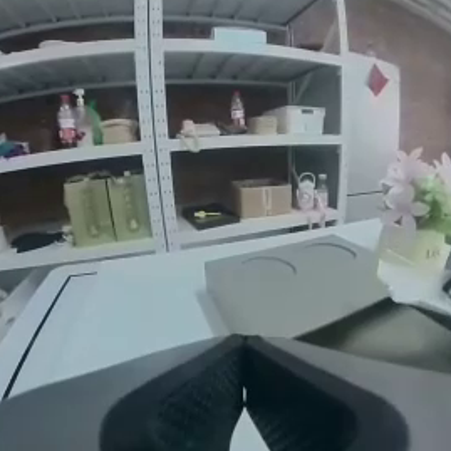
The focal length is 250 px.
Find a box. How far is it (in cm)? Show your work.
Position in the image: (255, 196)
Edge pixels: (233, 199), (290, 199)
Apparent size = 290 − 233 = 57 px
True size ≈ 30.8 cm
Distance = focal length × true size ÷ apparent size = 250 × 30.8 ÷ 57 = 135.1 cm
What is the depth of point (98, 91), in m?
1.354
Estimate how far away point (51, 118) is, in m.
1.308
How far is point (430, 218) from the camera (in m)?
0.331
